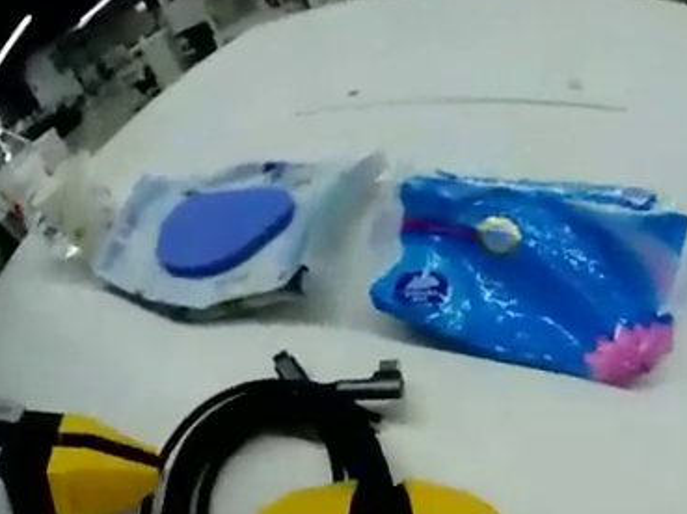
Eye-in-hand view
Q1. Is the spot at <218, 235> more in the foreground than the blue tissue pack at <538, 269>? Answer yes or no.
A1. No.

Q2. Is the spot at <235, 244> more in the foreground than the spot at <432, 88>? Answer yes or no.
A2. Yes.

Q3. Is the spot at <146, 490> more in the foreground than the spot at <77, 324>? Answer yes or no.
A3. Yes.

